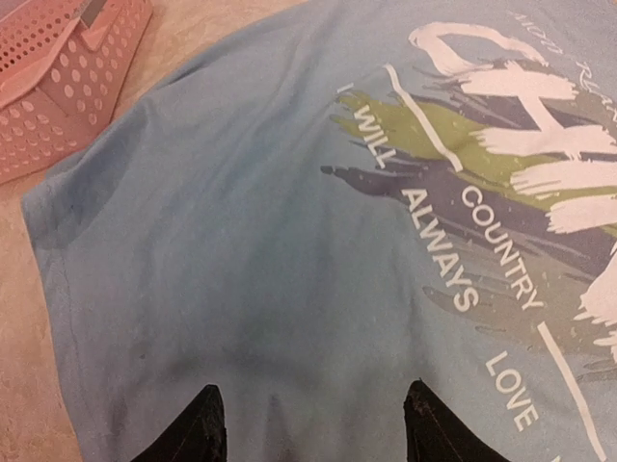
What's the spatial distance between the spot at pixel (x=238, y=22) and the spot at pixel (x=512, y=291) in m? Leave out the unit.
0.279

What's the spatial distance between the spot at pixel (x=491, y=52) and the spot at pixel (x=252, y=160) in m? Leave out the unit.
0.190

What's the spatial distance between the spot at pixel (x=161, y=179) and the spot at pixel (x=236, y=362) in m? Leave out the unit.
0.118

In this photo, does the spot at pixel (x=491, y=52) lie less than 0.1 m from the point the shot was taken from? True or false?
false

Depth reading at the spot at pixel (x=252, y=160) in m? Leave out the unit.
0.190

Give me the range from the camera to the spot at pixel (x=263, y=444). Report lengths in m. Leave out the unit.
0.136

